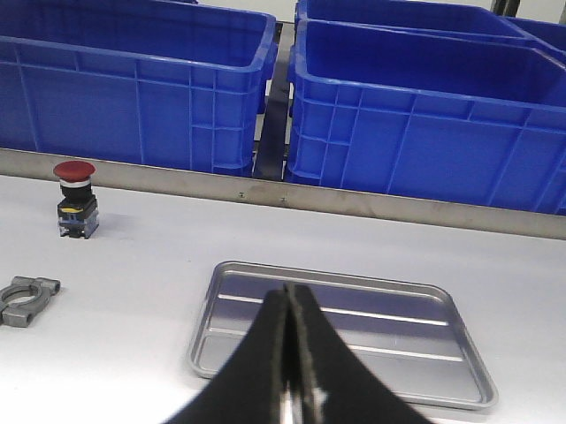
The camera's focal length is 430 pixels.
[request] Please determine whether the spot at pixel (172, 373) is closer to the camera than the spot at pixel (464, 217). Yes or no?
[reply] yes
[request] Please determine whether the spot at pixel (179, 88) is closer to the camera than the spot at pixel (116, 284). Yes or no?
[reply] no
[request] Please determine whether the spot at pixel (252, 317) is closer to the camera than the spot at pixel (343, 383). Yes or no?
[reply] no
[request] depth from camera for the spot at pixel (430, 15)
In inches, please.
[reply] 41
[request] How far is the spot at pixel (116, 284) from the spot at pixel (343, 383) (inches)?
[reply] 15
